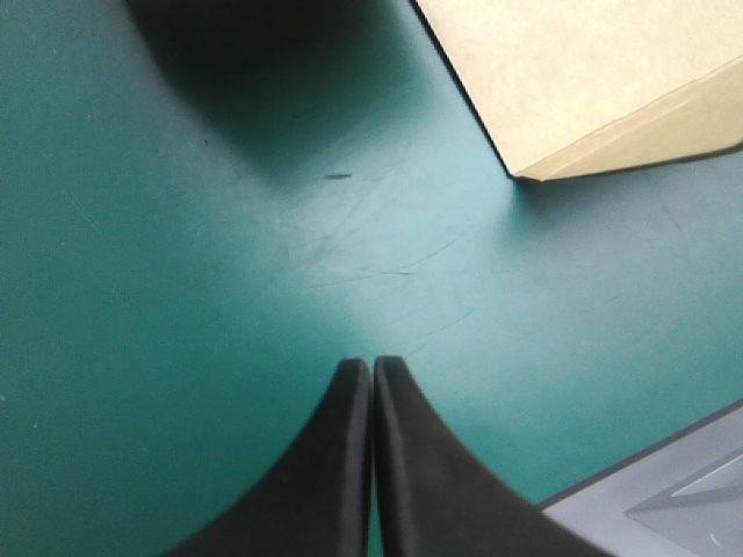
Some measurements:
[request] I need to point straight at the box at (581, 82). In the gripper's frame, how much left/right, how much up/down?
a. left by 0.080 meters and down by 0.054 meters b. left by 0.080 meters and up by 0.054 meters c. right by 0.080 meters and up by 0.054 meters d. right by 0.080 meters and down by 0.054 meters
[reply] c
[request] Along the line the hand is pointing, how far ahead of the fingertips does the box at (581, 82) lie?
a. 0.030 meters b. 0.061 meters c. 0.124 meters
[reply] c
